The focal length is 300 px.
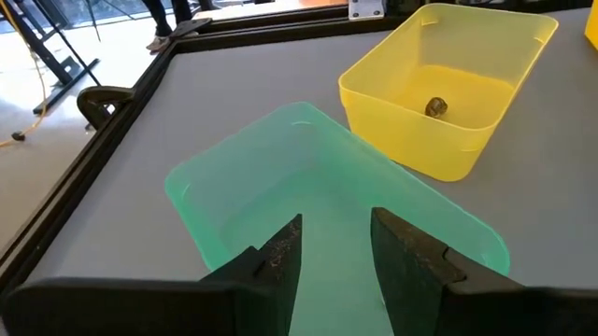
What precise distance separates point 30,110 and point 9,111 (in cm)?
18.6

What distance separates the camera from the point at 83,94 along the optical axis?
0.384 metres

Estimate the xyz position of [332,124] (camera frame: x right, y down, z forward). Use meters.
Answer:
(0.023, -0.035, 0.225)

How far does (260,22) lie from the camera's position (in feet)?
1.649

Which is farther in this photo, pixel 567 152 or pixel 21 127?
pixel 21 127

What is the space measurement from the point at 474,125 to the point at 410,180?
0.153 metres

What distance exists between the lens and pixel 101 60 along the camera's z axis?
258.3 centimetres

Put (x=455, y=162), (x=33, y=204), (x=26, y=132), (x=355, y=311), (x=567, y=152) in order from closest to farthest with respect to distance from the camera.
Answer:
(x=355, y=311), (x=455, y=162), (x=567, y=152), (x=33, y=204), (x=26, y=132)

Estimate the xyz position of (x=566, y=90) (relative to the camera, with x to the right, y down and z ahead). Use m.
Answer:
(0.265, -0.082, 0.299)

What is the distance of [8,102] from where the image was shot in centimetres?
230.0

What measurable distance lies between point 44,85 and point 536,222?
3157 mm

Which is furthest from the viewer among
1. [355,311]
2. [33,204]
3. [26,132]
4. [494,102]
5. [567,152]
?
[26,132]

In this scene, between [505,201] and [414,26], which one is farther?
[414,26]

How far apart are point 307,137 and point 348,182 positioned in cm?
5.2

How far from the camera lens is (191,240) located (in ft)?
0.831

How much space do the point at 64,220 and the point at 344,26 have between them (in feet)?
1.371

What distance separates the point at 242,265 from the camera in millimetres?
64

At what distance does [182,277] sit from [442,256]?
21.4cm

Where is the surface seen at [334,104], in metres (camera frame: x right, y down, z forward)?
(0.037, -0.077, 0.344)

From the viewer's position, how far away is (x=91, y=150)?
332mm

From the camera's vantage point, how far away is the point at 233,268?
6.3 cm

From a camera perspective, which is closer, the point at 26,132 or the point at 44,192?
the point at 44,192

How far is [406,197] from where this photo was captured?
0.190m
